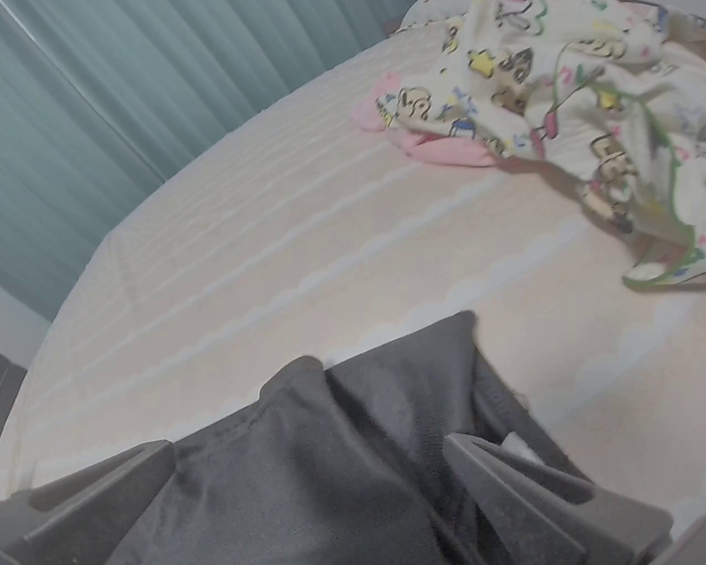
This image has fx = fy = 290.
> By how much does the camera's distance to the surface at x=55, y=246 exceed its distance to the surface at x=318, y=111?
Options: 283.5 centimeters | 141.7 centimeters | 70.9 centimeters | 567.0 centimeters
70.9 centimeters
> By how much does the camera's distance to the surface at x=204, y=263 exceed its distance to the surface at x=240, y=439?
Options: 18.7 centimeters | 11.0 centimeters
18.7 centimeters
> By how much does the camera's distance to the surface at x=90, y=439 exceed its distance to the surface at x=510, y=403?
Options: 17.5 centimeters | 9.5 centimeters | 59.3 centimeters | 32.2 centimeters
9.5 centimeters
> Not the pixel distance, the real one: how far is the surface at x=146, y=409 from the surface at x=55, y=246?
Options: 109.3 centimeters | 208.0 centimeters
208.0 centimeters
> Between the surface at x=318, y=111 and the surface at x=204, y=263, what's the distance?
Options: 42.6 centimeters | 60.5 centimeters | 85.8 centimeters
42.6 centimeters
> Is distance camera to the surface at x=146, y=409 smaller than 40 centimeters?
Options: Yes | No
Yes
